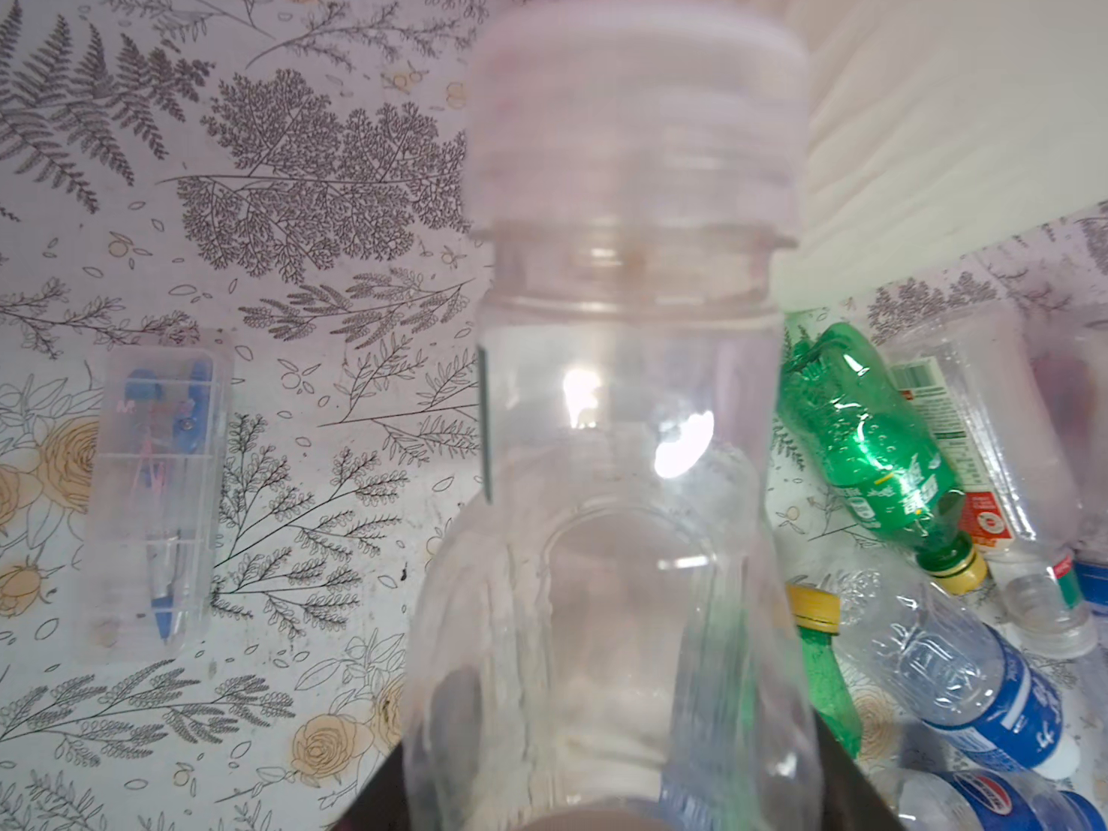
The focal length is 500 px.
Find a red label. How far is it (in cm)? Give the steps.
Position in the image: (983, 522)
Edge pixels: (969, 492), (993, 545)
Size in pixels = √((993 - 969)² + (545 - 492)²) = 58 px
True size ≈ 3.3 cm
Distance = focal length × true size / size in pixels = 500 × 3.3 / 58 = 28.4 cm
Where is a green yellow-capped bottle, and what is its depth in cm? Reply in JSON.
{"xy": [853, 420], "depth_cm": 27.1}
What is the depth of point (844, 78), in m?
0.137
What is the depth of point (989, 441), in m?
0.279
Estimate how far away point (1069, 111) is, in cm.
11.9
